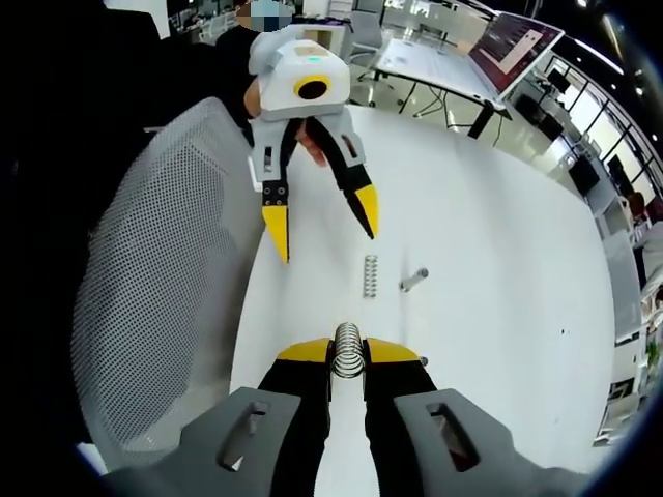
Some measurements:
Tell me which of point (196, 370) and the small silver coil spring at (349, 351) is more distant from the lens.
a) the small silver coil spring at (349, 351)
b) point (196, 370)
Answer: b
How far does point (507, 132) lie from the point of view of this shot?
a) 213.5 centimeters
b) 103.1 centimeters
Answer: a
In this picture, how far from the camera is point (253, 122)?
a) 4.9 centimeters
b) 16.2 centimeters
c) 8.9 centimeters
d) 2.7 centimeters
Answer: b
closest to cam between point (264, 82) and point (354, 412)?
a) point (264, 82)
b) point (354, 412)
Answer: a
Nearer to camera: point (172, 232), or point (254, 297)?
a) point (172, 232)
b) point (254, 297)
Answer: a
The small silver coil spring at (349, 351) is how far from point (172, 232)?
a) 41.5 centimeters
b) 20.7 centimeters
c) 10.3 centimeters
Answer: b
